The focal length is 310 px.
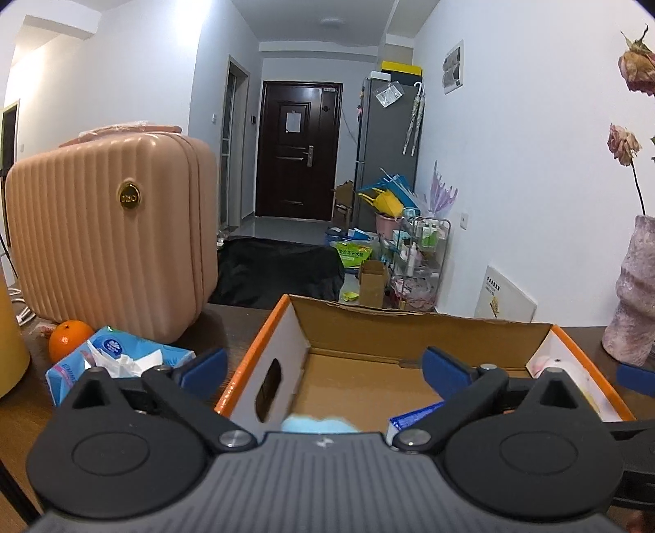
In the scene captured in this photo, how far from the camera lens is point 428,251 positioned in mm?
1797

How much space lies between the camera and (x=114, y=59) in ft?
5.882

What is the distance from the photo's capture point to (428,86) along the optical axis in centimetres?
223.5

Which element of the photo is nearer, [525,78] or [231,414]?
[231,414]

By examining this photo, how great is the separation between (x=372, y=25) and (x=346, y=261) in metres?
2.824

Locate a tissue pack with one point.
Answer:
(119,356)

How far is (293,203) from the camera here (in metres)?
4.458

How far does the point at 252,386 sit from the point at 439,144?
2272mm

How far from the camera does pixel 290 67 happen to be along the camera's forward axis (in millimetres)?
3656

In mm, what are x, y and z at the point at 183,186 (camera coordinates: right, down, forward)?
(-138, -85, 266)

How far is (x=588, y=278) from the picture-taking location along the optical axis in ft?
2.103

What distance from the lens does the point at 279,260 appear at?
43.55 inches

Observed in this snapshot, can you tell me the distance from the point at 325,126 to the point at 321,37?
4.378 feet

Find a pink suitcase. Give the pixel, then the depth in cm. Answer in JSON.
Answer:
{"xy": [110, 233], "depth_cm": 24.8}

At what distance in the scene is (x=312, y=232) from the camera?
3999 mm

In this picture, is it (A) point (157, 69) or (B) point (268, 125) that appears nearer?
(A) point (157, 69)

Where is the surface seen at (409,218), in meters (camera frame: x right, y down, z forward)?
(0.574, -0.378, 2.026)

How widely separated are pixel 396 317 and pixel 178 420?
273 mm

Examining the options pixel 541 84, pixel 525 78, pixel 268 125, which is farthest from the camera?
pixel 268 125

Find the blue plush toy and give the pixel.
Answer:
[319,424]
